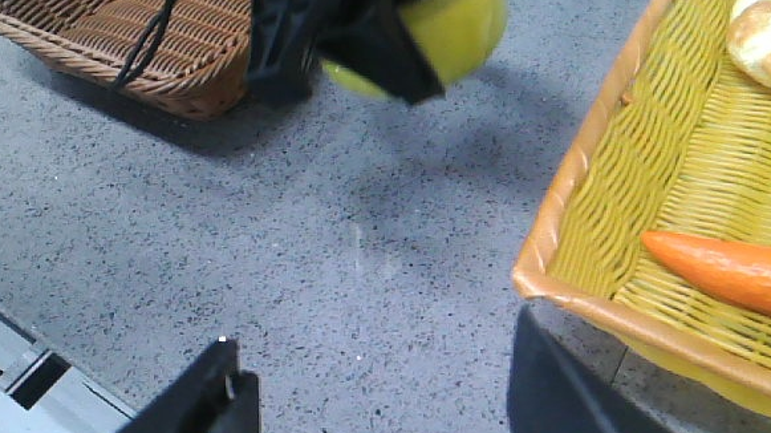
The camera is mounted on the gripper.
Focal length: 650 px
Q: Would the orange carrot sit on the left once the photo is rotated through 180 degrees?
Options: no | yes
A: yes
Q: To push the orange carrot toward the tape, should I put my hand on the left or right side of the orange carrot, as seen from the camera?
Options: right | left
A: right
